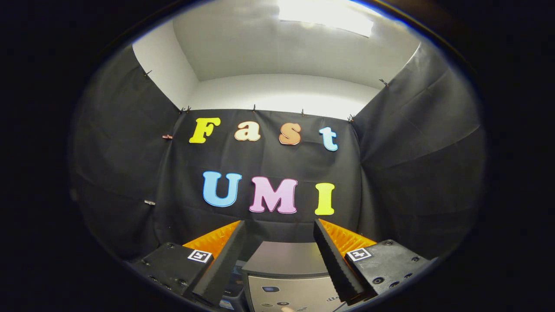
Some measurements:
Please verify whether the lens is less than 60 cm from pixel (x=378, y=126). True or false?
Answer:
False.
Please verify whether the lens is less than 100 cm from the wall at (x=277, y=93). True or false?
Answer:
False.
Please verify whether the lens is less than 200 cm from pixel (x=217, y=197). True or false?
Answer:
True.
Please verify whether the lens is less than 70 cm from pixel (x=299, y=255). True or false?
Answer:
True.
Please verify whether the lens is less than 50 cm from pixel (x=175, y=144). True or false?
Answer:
False.
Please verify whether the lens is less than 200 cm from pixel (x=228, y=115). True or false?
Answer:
True.
